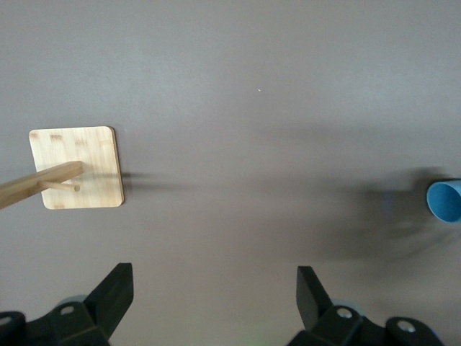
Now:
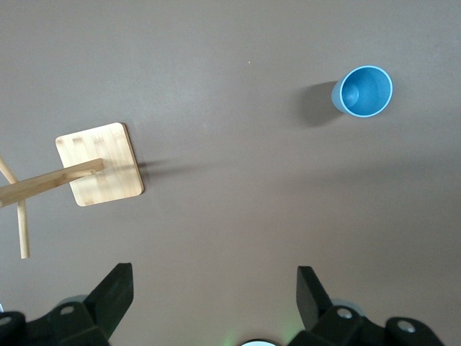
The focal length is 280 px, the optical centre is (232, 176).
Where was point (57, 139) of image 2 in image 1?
[31, 132]
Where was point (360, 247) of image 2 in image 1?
[336, 283]
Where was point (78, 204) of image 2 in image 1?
[46, 206]
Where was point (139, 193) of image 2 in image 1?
[118, 204]
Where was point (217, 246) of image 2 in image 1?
[195, 267]
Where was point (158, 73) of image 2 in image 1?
[159, 81]
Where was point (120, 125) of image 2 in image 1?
[108, 129]
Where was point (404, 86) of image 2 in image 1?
[402, 136]
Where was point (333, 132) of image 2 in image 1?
[329, 170]
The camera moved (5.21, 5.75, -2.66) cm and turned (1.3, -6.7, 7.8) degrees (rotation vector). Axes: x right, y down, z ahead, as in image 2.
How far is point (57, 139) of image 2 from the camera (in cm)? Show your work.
In image 1: (31, 132)
Lens distortion: small
With the camera's turn undone = (31, 132) rotated by (-1.3, 6.7, -7.8) degrees = (74, 165)
Shift in y = 165 - 139 = 26 px
Pixels from centre = 165 - 176 = -11 px
Depth = (focal length · move down - pixels from centre · move ahead) / shift = (280 · 5.75 - (-11) · (-2.66)) / 26 = (1610 - 29.26) / 26 = 1580.74 / 26 = 60.8 cm
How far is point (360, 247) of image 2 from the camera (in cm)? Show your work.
In image 1: (336, 283)
Lens distortion: small
With the camera's turn undone = (336, 283) rotated by (-1.3, 6.7, -7.8) degrees = (391, 278)
Shift in x = 391 - 360 = 31 px
Pixels from centre = 391 - 232 = 159 px
Depth = (focal length · move right - pixels from centre · move ahead) / shift = (280 · 5.21 - 159 · (-2.66)) / 31 = (1458.8 - (-422.94)) / 31 = 1881.74 / 31 = 60.7 cm
